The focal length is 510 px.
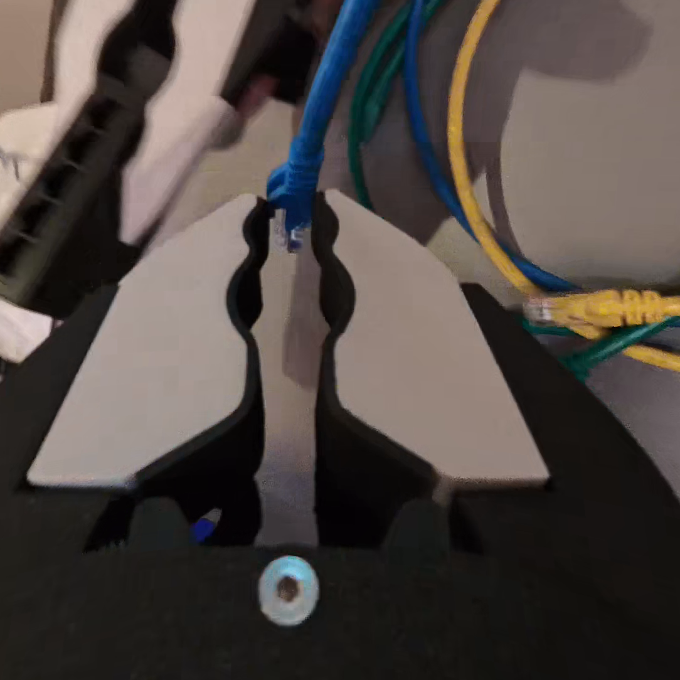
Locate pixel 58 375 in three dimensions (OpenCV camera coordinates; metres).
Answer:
(-0.043, 0.005, 0.075)

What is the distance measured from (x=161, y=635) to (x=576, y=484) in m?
0.05

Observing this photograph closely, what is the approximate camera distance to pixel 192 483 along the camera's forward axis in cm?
7.1

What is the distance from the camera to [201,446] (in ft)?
0.23

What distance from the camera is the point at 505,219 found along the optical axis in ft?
0.71

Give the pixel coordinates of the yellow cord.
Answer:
[607, 308]

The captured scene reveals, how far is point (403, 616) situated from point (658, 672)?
0.072ft

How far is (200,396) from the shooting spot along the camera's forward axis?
0.244 feet

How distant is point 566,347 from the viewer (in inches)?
8.25

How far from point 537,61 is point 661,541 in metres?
0.20

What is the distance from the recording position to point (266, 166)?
0.924ft

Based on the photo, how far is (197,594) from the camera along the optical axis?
0.05 m

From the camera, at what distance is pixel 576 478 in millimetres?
71

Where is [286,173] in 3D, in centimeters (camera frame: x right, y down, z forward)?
(-1.4, -4.3, 12.1)
